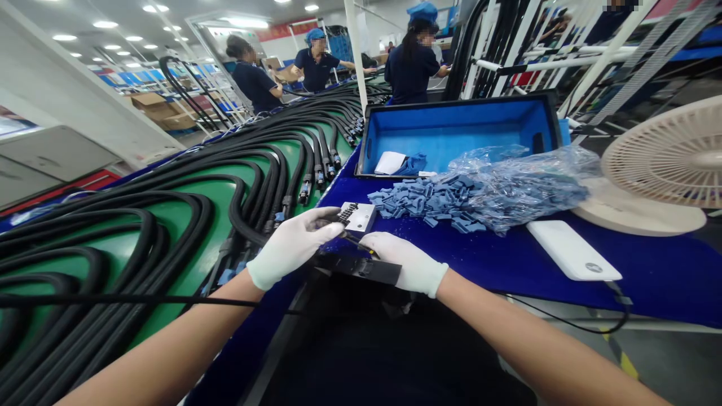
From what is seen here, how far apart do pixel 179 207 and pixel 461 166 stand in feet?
4.41

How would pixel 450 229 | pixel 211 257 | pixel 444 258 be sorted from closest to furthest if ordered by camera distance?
1. pixel 444 258
2. pixel 450 229
3. pixel 211 257

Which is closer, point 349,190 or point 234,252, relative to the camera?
point 234,252

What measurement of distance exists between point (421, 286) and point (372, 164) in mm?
656

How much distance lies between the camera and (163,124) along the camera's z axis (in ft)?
22.18

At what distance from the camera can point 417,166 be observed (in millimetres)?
750

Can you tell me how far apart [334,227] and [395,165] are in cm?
58.3

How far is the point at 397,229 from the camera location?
453 mm

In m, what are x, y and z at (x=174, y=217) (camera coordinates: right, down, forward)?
(-0.848, 0.087, 0.781)

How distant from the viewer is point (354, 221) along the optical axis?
430mm

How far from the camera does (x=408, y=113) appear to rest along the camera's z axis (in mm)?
731

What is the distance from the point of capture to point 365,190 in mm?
614

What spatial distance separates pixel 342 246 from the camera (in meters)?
0.44

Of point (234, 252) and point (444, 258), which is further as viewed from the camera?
point (234, 252)

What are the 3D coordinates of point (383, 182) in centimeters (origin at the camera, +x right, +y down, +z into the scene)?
(6.1, -9.6, 63.1)

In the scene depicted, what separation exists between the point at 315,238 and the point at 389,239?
0.12 metres

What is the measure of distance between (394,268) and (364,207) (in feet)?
0.78

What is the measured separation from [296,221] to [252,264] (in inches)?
3.59

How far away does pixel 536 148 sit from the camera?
2.067ft

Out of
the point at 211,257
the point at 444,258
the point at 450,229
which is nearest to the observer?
the point at 444,258

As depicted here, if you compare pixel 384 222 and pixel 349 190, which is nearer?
pixel 384 222

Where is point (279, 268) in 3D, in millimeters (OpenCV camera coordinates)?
(-117, 117, 238)

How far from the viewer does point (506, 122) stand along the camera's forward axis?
719mm
